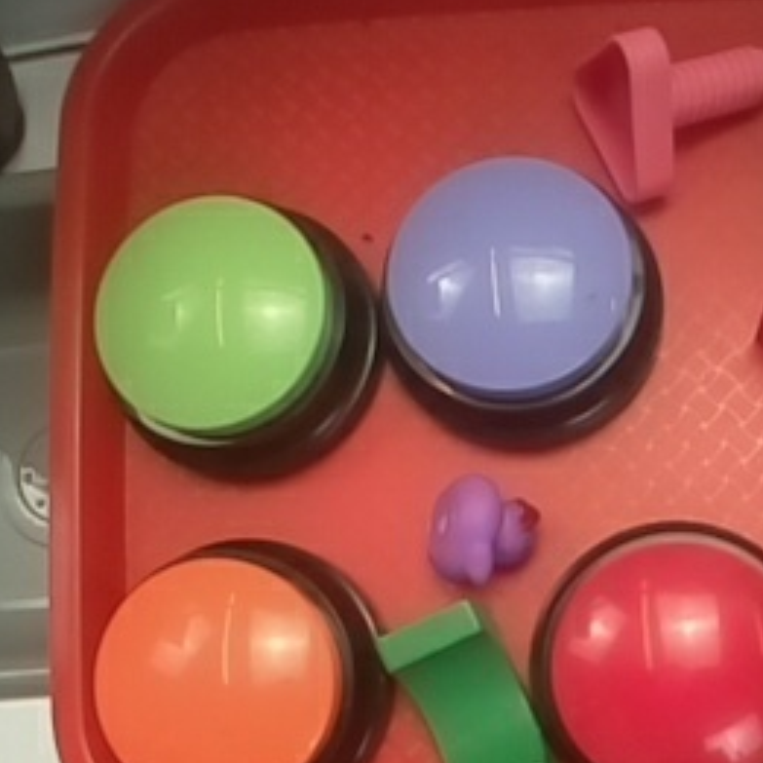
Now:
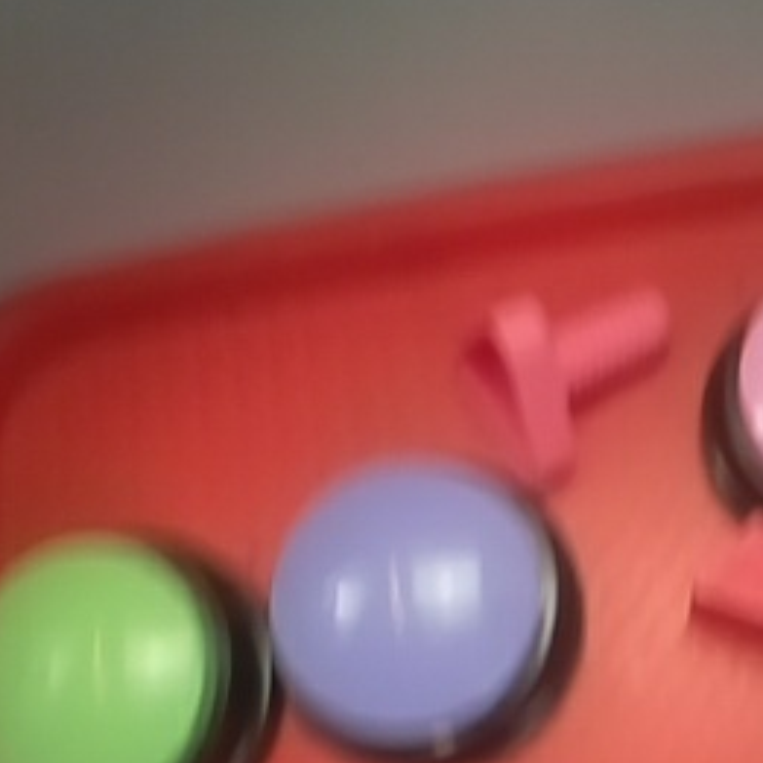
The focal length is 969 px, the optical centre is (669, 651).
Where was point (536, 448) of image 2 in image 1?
[638, 169]
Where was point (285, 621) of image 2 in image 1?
[395, 288]
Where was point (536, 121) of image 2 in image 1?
out of view
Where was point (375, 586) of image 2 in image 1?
[479, 269]
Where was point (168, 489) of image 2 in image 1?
[297, 167]
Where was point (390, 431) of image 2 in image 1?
[506, 139]
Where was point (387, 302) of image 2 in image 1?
[516, 22]
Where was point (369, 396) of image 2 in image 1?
[491, 105]
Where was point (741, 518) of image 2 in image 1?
out of view
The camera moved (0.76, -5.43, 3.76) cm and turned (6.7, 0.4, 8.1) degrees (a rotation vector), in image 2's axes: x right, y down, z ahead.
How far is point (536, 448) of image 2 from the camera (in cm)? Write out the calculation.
Same point in image 1: (638, 169)
Lens distortion: too large to triangulate
Estimated depth ~ 26.5 cm
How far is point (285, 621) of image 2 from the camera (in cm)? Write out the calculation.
Same point in image 1: (395, 288)
Lens distortion: small
Without the rotation = (395, 288) rotated by (-6.7, -0.4, -8.1) degrees = (358, 452)
Shift in y = 452 - 621 = -169 px
Pixels from centre = 452 - 651 = -199 px
Depth = (focal length * move down - pixels from centre * move ahead) / shift = (969 * (-5.43) - (-199) * 3.76) / (-169) = (-5261.67 - (-748.24)) / (-169) = -4513.43 / (-169) = 26.7 cm
